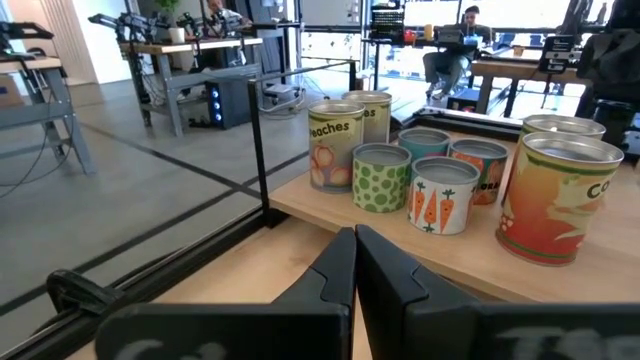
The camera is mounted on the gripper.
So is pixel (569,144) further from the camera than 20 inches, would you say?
No
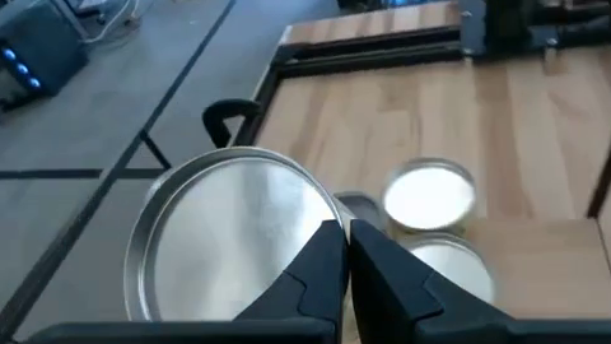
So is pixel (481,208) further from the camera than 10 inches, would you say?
Yes
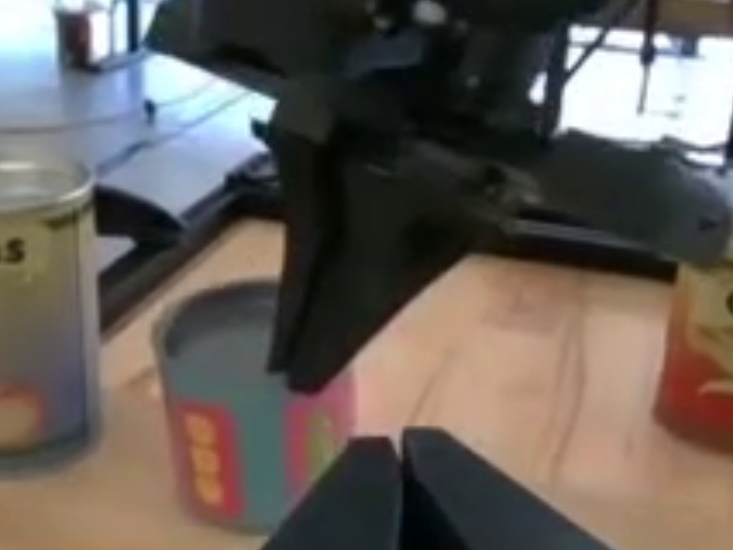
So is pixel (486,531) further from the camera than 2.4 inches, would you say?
Yes
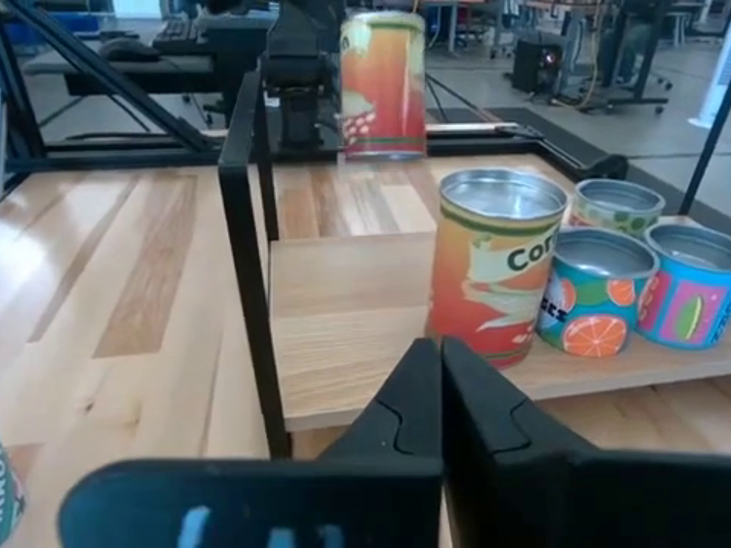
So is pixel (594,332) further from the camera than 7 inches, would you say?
Yes
